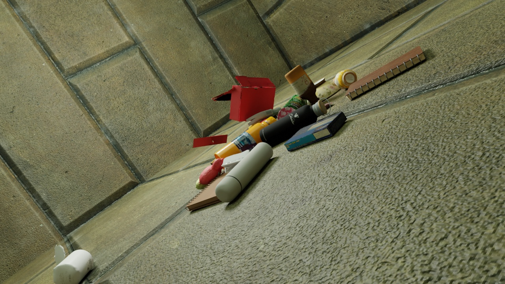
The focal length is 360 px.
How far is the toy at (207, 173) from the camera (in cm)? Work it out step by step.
Edge pixels: (195, 186), (223, 161)
Actual size across the view ~ 11.5 cm
Size in the image = sqrt((223 - 195)**2 + (186 - 161)**2) = 38 px
Distance = focal length * actual size / size in the image = 360 * 11.5 / 38 = 108.9 cm
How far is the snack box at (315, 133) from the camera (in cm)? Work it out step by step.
Edge pixels: (285, 146), (346, 119)
Actual size across the view ~ 16.4 cm
Size in the image = sqrt((346 - 285)**2 + (146 - 119)**2) = 67 px
Distance = focal length * actual size / size in the image = 360 * 16.4 / 67 = 88.1 cm
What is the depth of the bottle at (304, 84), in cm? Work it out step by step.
Edge pixels: (291, 69), (315, 102)
Actual size across the view ~ 14.5 cm
Size in the image = sqrt((315 - 291)**2 + (102 - 69)**2) = 41 px
Distance = focal length * actual size / size in the image = 360 * 14.5 / 41 = 127.3 cm
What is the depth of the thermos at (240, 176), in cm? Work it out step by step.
Edge pixels: (269, 145), (218, 199)
Actual size across the view ~ 18.3 cm
Size in the image = sqrt((269 - 218)**2 + (199 - 145)**2) = 74 px
Distance = focal length * actual size / size in the image = 360 * 18.3 / 74 = 89.0 cm
